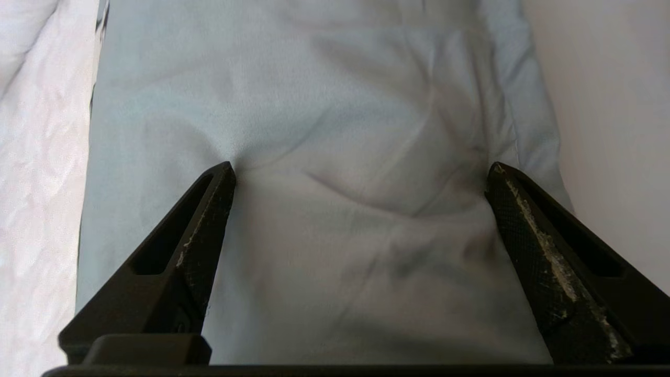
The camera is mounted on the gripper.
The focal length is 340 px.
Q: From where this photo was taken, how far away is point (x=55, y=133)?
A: Roughly 775 millimeters
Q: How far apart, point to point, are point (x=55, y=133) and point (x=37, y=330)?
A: Roughly 431 millimeters
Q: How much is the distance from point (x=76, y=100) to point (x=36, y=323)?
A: Roughly 462 millimeters
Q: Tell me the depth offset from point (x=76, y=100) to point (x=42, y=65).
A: Roughly 188 millimeters
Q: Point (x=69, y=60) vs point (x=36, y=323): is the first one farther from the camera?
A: Yes
